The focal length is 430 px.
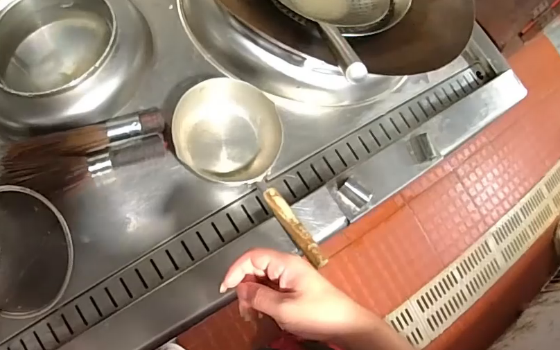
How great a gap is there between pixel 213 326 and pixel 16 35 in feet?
3.64

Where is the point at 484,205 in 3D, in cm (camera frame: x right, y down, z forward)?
(93.8, 10.7, 178.3)

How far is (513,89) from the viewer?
0.92m

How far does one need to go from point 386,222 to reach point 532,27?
131.9 cm

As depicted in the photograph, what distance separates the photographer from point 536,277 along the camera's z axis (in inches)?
64.58

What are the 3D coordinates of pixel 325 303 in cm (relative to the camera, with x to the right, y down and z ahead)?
(4.5, 12.0, 39.0)

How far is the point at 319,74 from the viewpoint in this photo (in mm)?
828

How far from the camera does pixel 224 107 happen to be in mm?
739

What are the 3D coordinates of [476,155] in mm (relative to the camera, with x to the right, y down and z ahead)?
(915, -117, 1837)

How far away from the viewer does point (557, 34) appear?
2.44 metres

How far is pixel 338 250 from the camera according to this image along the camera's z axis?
149.9 cm

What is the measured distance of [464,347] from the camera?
4.757ft

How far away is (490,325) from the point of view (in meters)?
1.53

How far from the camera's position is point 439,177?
67.79 inches
